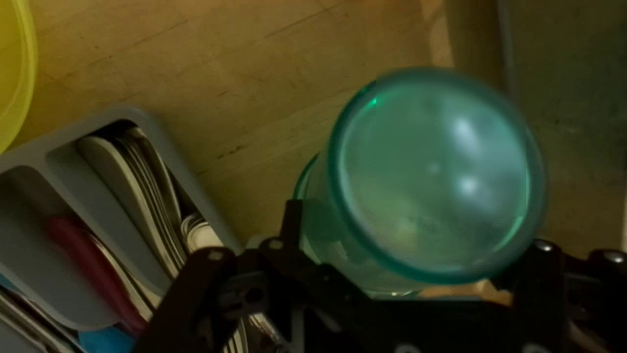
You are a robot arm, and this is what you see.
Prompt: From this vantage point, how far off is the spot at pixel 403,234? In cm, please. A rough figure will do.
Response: About 10 cm.

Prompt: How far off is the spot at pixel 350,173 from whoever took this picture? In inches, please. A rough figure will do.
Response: 4 in or so.

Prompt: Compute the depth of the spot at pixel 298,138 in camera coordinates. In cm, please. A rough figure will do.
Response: Around 23 cm.

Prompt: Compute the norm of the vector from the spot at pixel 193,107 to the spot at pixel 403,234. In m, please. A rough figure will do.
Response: Around 0.16 m.

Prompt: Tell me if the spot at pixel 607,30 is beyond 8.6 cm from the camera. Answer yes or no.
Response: yes

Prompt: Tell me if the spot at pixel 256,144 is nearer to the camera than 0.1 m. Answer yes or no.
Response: no

